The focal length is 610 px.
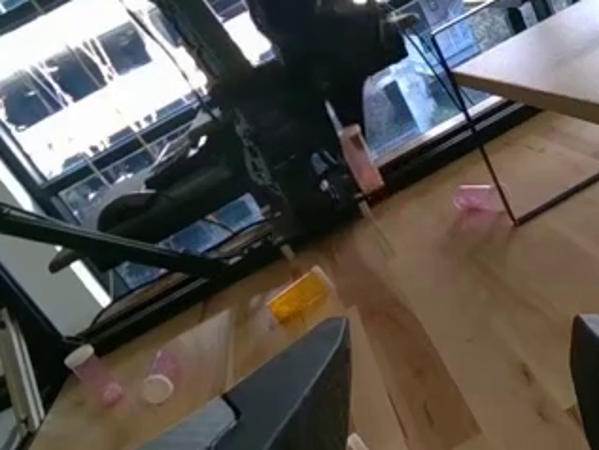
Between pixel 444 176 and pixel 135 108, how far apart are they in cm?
289.2

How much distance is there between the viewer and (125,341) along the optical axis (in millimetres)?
792

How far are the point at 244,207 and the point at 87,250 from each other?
423 millimetres

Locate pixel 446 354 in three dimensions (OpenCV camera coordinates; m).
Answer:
(0.101, 0.089, 0.410)

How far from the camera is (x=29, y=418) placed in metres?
0.697

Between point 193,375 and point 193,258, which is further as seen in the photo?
point 193,258

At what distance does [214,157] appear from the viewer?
3.823 feet

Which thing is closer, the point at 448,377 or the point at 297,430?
the point at 297,430

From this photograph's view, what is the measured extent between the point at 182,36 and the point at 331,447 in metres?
0.692

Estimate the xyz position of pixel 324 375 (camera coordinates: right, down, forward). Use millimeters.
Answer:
(3, 20, 81)

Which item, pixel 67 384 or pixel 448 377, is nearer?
pixel 448 377

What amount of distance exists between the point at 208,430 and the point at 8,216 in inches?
29.11

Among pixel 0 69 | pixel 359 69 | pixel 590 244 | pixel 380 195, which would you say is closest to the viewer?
pixel 590 244

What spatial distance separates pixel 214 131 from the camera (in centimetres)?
116.7

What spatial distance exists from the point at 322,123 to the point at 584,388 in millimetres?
659

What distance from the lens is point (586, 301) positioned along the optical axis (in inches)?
14.74

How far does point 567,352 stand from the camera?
1.135 feet

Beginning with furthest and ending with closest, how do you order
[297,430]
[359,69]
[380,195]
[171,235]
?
1. [171,235]
2. [380,195]
3. [359,69]
4. [297,430]

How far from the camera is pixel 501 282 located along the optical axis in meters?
0.449

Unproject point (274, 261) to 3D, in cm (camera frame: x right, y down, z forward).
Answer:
(-2.6, 4.5, 75.5)

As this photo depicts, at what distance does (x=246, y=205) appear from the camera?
1.163m

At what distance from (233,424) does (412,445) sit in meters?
0.312

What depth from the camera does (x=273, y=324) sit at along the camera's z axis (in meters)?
0.606
